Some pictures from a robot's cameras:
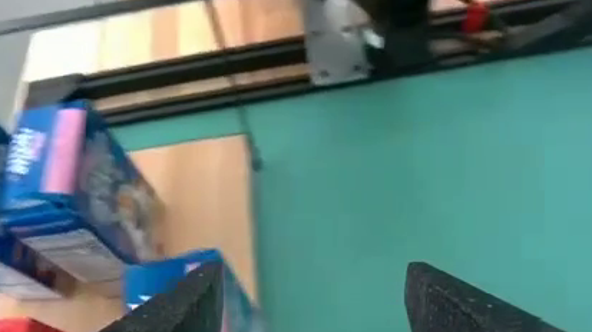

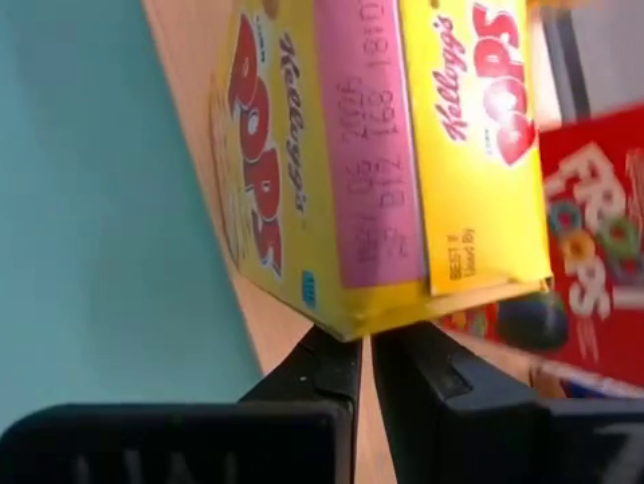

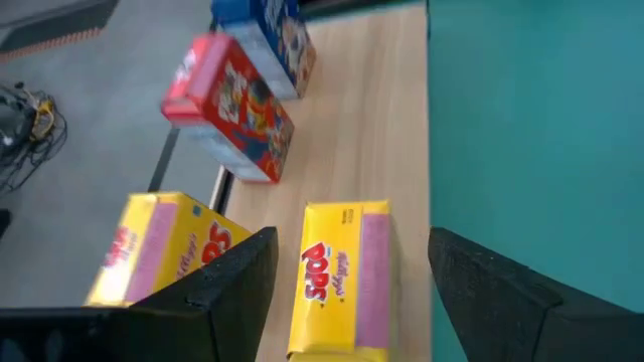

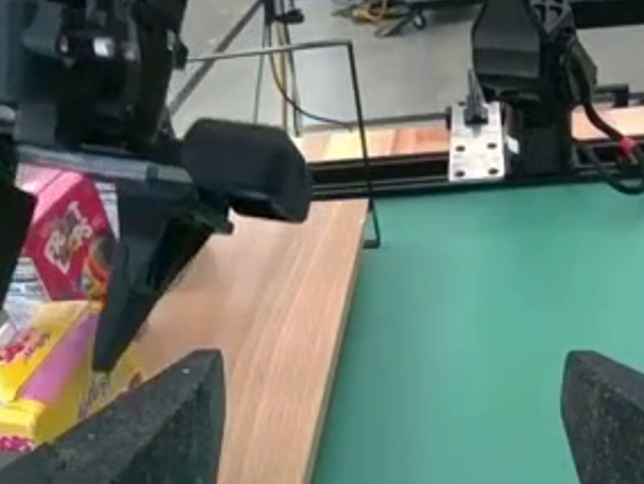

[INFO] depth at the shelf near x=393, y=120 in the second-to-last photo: 314 mm.
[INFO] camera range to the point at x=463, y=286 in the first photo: 90 mm.
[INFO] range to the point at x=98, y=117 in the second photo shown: 199 mm.
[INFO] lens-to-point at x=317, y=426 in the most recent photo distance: 408 mm.
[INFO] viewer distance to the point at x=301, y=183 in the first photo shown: 393 mm.
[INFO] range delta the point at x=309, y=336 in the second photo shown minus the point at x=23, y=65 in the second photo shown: -109 mm.
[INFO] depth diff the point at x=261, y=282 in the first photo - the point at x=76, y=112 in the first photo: 106 mm.
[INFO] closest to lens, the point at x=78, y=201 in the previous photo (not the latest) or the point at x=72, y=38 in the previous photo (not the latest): The point at x=78, y=201 in the previous photo (not the latest).
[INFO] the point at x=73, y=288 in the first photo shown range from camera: 317 mm.
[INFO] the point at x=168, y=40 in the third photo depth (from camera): 2230 mm.
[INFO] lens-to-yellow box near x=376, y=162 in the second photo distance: 66 mm.
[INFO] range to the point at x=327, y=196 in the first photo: 385 mm.
